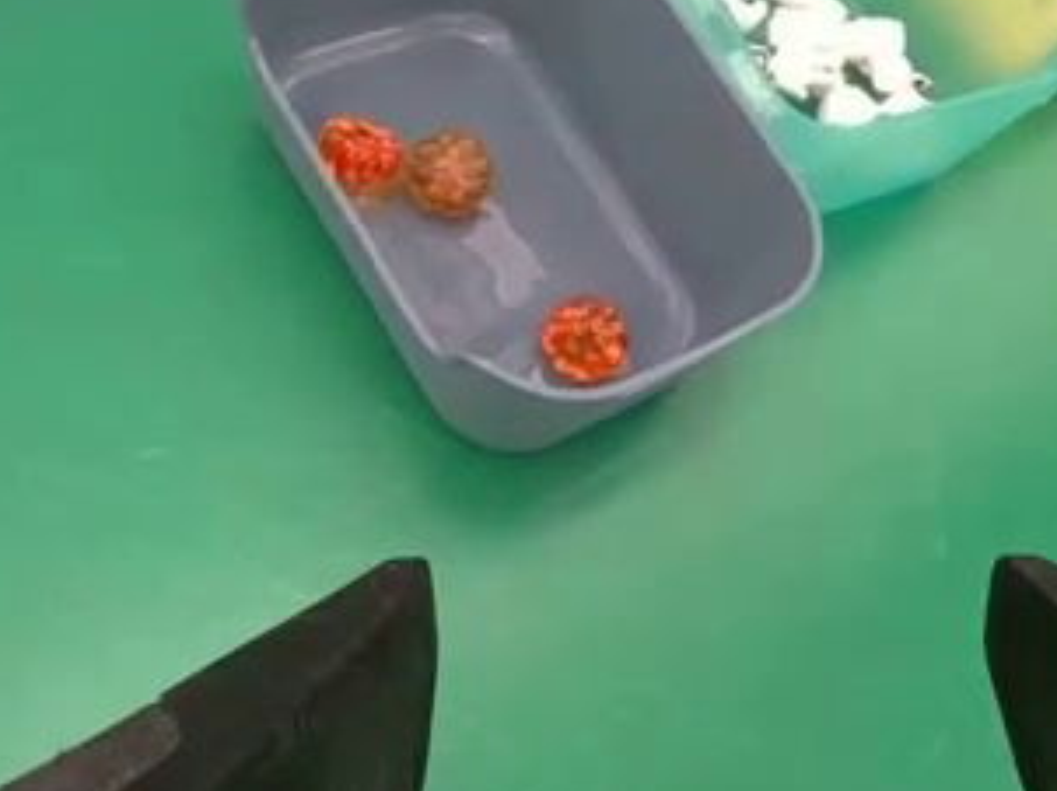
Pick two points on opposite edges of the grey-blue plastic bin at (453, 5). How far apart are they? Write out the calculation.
Physical span ≈ 11.0 cm
Edge pixels: (325, 220), (674, 11)
Span in the image = sqrt((674 - 325)^2 + (220 - 11)^2) = 407 px
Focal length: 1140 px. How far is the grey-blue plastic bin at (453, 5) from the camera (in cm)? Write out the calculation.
Distance = focal length * physical span / span in the image = 1140 * 11.0 / 407 = 30.8 cm
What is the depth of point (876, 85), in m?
0.388
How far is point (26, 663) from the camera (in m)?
0.248
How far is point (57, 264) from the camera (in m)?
0.286
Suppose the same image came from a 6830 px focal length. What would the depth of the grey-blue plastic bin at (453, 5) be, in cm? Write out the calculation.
Distance = focal length * physical span / span in the image = 6830 * 11.0 / 407 = 184.6 cm
